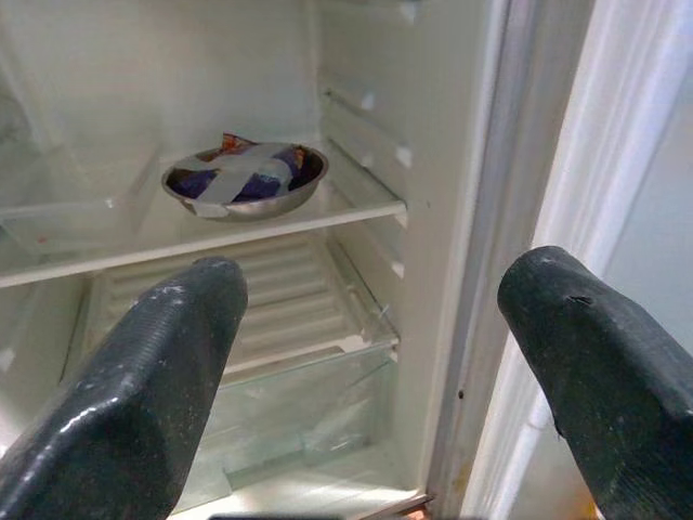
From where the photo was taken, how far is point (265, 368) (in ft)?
1.546

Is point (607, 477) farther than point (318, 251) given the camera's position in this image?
No

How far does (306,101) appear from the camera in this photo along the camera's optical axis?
587mm

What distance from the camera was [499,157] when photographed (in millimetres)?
279

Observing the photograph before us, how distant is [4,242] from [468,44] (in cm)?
39.0

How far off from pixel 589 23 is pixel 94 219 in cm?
36.7

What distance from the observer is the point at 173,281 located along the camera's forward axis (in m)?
0.080

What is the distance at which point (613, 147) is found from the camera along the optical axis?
7.30 inches

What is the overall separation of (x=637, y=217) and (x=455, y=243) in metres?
0.147

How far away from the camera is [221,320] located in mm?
88

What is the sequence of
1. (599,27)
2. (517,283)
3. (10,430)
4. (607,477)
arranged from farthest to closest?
(10,430) → (599,27) → (517,283) → (607,477)

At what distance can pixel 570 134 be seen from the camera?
8.27 inches

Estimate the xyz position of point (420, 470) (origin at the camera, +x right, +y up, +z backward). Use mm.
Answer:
(90, -270, -560)

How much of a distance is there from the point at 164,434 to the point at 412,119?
34.9cm

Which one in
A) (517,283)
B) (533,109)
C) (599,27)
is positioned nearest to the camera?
(517,283)

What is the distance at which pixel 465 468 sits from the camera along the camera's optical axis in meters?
0.424

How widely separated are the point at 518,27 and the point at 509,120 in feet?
0.165

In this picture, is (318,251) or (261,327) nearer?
(261,327)

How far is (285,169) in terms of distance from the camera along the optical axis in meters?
0.435

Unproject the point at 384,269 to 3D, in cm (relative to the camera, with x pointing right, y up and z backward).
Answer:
(4.0, -1.1, -50.9)

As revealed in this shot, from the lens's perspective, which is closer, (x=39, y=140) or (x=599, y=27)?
(x=599, y=27)

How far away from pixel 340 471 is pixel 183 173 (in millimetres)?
437

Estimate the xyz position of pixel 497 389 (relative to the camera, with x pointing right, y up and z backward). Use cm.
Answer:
(10.9, -9.6, -32.5)
